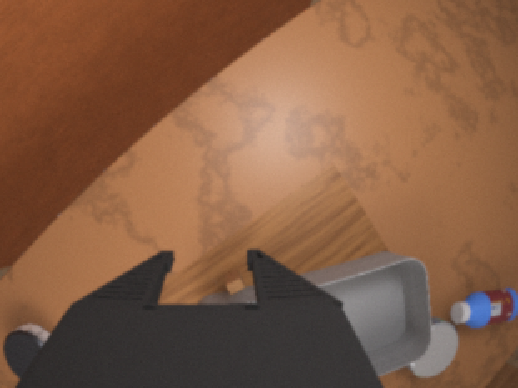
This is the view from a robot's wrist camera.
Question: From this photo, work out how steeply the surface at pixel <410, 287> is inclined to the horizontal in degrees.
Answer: Roughly 89 deg.

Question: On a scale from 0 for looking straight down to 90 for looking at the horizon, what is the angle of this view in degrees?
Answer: Roughly 6 deg.

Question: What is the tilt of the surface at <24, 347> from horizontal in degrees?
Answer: Roughly 0 deg.

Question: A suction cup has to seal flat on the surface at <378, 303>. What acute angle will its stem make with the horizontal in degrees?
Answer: Roughly 90 deg.

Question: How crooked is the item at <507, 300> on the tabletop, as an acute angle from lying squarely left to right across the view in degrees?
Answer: Roughly 3 deg.

